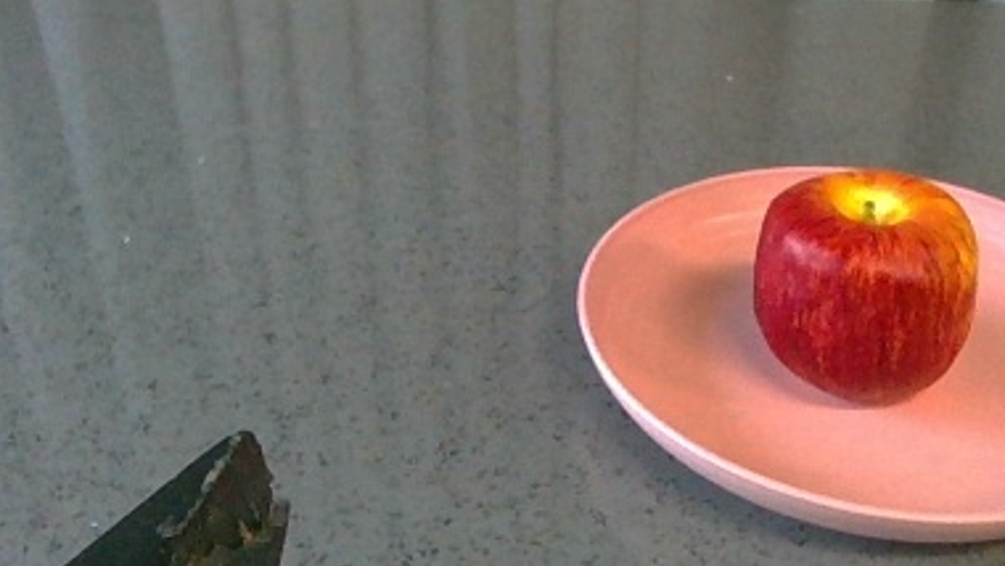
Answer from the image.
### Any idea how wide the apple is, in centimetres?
around 6.5 cm

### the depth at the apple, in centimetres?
around 30.4 cm

